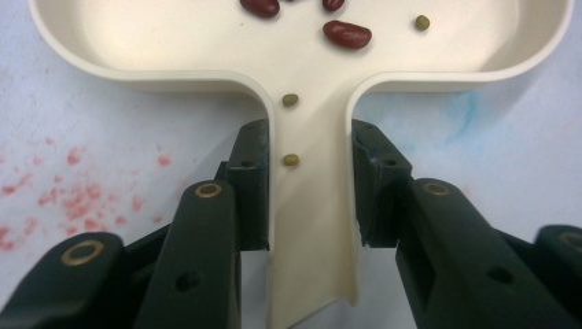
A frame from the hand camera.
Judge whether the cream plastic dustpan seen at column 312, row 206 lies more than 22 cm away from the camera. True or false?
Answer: False
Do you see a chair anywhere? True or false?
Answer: False
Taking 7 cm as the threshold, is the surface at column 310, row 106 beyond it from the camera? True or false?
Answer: True
